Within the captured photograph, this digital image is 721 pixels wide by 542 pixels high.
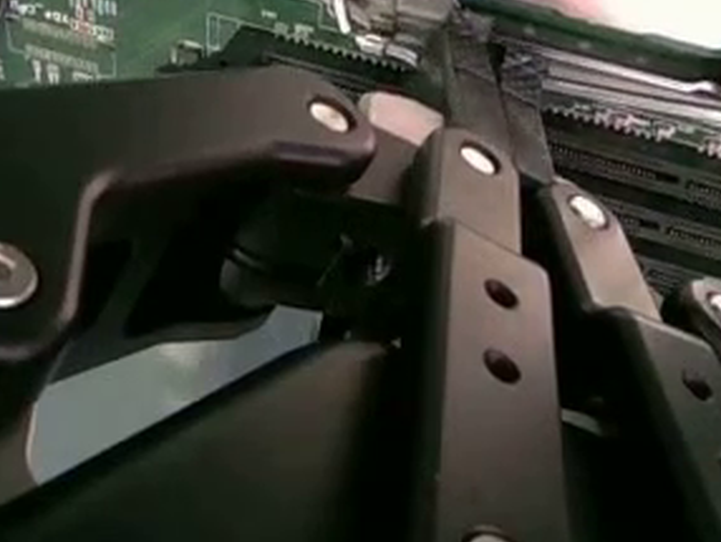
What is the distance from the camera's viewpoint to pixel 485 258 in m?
0.095

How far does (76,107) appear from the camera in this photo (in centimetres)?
9.1

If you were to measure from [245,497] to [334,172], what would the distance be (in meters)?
0.044

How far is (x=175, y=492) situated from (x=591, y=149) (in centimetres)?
10.6

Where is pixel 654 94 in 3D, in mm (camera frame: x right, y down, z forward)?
(44, -27, 148)

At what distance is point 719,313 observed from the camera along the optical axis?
118 mm

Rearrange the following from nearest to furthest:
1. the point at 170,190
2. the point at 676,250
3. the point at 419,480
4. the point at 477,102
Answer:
1. the point at 419,480
2. the point at 170,190
3. the point at 477,102
4. the point at 676,250

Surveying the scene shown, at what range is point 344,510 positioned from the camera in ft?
0.242

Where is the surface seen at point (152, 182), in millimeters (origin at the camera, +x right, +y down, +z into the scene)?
(-18, -8, 90)

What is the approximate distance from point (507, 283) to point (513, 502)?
0.028 m

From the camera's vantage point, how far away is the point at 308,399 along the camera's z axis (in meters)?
0.082

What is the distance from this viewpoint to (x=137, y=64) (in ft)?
0.584

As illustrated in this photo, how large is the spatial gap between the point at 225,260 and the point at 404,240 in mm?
19

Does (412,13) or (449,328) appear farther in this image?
(412,13)

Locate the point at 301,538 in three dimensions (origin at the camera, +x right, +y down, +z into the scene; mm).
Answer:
(-4, 18, 70)

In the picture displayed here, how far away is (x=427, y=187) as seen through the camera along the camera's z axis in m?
0.107

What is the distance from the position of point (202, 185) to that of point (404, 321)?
0.023 m

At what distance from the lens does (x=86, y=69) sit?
18.3 cm

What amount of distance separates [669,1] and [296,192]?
0.062 metres

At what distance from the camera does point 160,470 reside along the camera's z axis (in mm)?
70

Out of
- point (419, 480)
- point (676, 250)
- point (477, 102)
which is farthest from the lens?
point (676, 250)

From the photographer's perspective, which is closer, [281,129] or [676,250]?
[281,129]

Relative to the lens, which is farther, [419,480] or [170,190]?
[170,190]
